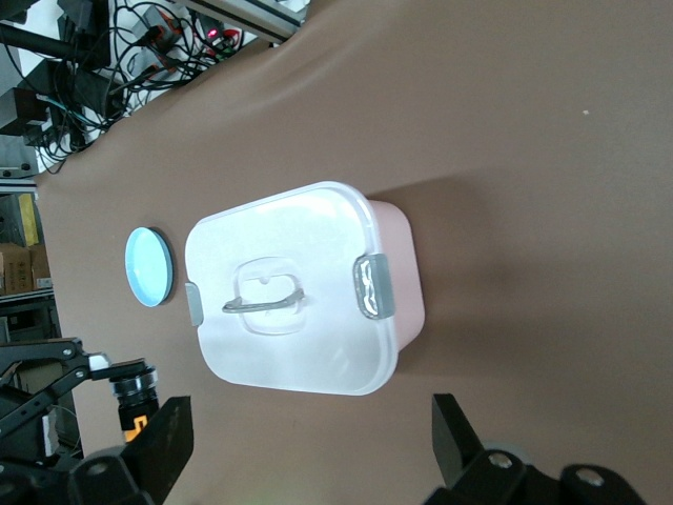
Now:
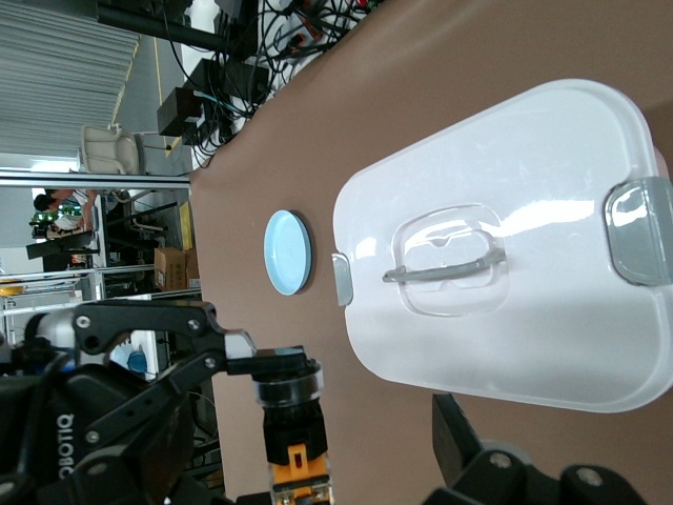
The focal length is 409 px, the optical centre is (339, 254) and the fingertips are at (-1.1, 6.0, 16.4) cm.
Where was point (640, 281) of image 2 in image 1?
[371, 316]
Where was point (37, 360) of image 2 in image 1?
out of view
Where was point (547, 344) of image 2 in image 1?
[327, 354]
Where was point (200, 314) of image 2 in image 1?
[71, 345]
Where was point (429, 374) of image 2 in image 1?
[260, 376]
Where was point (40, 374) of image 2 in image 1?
out of view
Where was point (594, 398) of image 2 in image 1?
[351, 387]
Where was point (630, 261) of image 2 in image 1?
[366, 304]
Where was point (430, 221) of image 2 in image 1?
[257, 264]
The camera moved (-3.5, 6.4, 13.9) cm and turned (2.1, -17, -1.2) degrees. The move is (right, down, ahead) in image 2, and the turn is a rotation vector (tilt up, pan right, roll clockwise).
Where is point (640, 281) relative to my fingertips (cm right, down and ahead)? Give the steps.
Match in image 1: (371, 316)
Lens distortion: small
Corrected for the turn = (371, 316) rotated by (-2.1, 17, 1.2) degrees = (499, 339)
Parallax in x = 499 - 640 = -141 px
Pixels from centre = 499 - 339 = 160 px
Depth = (focal length · move right - pixels from centre · move ahead) / parallax = (409 · (-3.5) - 160 · 13.9) / (-141) = (-1431.5 - 2224) / (-141) = -3655.5 / (-141) = 25.9 cm
Right of the camera ≈ 19.4 cm
Down from the camera ≈ 1.8 cm
Offset = (right, down, depth) - fingertips = (19.4, 1.8, 25.9) - (-1.1, 6.0, 16.4) = (20.5, -4.2, 9.5) cm
Between the fingers? no
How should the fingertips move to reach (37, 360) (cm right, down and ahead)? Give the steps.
Match in image 1: out of view, so can't triangulate
Depth ≈ 24.6 cm
Right of the camera ≈ -18.4 cm
Down from the camera ≈ 6.5 cm
Offset = (right, down, depth) - fingertips = (-18.4, 6.5, 24.6) - (-1.1, 6.0, 16.4) = (-17.3, 0.5, 8.2) cm
Between the fingers? no
